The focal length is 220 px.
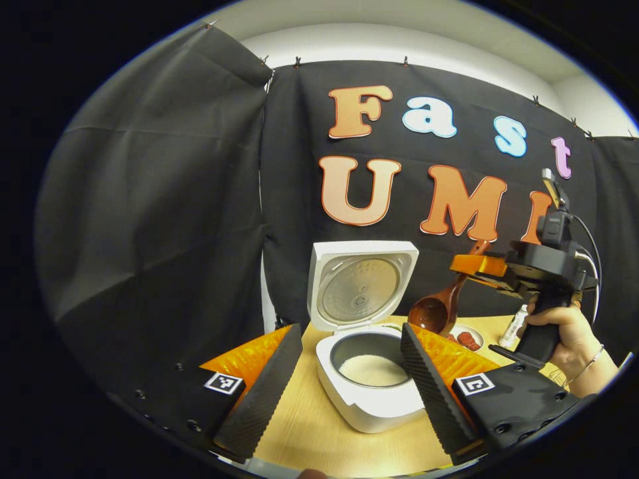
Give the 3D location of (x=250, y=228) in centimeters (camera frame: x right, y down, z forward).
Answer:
(-31.0, -5.5, 91.6)

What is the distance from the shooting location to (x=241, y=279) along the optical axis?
0.877 meters

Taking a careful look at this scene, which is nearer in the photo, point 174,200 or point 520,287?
point 520,287

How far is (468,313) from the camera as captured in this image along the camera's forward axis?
0.786 m

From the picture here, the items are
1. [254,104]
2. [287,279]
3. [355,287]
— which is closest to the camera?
[355,287]

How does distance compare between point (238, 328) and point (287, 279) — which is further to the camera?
point (287, 279)

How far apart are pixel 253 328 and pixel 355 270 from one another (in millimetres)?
837

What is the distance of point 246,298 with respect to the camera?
0.914 metres

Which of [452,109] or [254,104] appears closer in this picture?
[452,109]

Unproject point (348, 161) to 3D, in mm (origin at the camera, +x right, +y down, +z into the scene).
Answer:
(110, -365, 815)

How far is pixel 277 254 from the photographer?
1023mm

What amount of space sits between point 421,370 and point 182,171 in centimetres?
72.1

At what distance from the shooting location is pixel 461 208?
2.326 feet

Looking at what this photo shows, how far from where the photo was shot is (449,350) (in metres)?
0.087

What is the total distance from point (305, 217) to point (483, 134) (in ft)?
3.050

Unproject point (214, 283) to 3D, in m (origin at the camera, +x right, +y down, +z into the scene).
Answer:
(-0.399, 0.181, 0.717)

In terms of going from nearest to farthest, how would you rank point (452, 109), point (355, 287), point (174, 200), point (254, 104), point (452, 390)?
1. point (452, 390)
2. point (355, 287)
3. point (174, 200)
4. point (452, 109)
5. point (254, 104)

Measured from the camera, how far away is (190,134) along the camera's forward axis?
0.504 meters

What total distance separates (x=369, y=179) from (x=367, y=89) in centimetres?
49.6

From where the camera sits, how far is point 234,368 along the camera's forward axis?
8.7 centimetres

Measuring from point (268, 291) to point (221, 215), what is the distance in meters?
0.550

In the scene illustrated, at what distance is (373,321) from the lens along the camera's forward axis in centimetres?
49.5

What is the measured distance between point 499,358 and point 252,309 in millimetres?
1079
